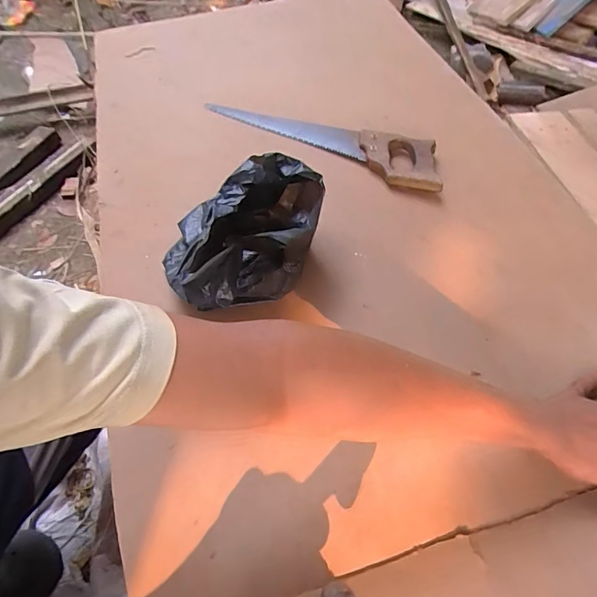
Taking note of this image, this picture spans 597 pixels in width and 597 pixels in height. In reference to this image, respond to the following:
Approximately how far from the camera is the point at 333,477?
0.416 m

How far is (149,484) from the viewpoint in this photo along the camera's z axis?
39.7cm

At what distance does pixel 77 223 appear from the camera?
1.058 meters

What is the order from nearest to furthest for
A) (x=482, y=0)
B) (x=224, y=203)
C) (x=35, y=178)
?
(x=224, y=203) → (x=35, y=178) → (x=482, y=0)

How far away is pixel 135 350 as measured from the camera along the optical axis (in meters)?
0.236

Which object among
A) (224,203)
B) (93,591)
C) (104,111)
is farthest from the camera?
(104,111)

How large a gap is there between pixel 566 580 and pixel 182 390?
0.331 metres

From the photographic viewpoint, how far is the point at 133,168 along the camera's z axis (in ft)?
2.296

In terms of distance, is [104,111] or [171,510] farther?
[104,111]

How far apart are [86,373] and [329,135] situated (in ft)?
1.937

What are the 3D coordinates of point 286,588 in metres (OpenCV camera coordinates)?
(-0.010, 0.245, 0.371)

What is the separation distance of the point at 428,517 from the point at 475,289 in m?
0.273

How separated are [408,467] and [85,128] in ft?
4.124

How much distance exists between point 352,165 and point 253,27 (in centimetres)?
38.2

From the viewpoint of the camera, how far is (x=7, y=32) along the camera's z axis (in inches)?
60.72

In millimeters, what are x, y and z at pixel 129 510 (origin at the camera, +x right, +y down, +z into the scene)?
(-149, 186, 386)

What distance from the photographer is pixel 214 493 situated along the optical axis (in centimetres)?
40.7

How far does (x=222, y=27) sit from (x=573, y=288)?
74.1cm

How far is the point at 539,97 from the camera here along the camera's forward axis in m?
1.268

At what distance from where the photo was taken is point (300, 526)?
39.6 centimetres

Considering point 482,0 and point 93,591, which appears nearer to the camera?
point 93,591

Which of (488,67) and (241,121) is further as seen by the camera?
(488,67)

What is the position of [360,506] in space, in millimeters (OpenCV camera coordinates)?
(57, 190, 403)
